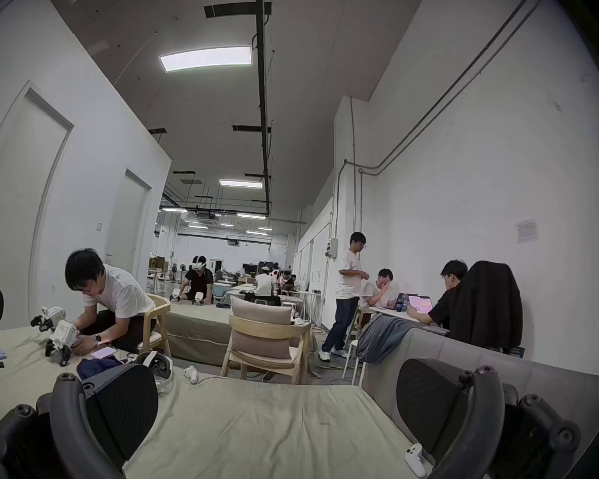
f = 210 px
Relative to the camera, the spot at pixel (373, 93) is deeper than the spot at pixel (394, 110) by 0.9 m.
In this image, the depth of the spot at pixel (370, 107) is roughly 4.3 m.
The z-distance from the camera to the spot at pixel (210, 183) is 8.7 m.
